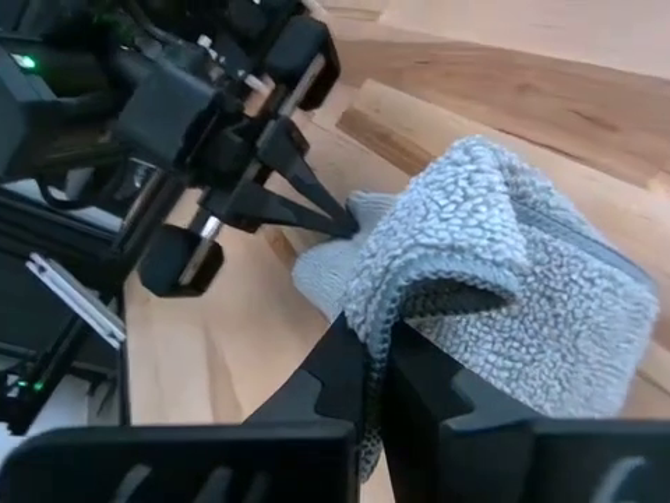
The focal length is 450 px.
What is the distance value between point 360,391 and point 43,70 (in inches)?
9.15

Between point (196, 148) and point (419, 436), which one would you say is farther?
point (196, 148)

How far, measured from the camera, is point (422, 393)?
6.7 cm

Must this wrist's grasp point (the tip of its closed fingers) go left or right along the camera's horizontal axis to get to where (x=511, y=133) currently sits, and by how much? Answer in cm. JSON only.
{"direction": "right", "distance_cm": 8.1}

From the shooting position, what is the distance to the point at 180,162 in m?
0.23

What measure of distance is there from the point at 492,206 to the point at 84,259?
0.57 m

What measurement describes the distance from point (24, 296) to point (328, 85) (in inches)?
103.43

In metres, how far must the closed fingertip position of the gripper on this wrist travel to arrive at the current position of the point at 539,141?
0.15

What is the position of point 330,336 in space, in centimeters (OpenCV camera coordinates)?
(-0.1, 1.7, 9.0)

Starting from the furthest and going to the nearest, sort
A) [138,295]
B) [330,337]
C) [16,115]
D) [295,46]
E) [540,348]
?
[138,295] > [295,46] > [16,115] > [540,348] > [330,337]

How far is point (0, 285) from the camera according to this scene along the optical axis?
224.4 cm

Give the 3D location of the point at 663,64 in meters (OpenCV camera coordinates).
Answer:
(0.135, -0.077, 0.187)

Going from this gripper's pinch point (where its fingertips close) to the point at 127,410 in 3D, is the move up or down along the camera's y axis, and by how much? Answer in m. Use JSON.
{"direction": "down", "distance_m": 0.132}

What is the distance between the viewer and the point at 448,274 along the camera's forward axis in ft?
0.29

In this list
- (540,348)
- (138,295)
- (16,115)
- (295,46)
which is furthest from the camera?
(138,295)

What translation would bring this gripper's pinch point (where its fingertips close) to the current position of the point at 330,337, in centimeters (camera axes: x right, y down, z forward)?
(-0.9, -0.2, -2.0)

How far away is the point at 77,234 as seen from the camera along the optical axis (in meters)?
0.55

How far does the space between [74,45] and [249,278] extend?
19.6 centimetres

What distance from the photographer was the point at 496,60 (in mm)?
259

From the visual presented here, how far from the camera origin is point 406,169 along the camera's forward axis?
27.7cm

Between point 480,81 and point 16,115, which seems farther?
point 480,81

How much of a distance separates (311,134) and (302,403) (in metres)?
0.34

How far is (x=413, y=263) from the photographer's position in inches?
3.56

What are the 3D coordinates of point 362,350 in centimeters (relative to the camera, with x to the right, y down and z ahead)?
(0.5, 1.8, 8.3)

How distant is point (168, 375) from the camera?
15.44 inches

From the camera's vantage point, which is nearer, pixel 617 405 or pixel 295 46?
pixel 617 405

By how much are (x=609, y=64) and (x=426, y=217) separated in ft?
0.56
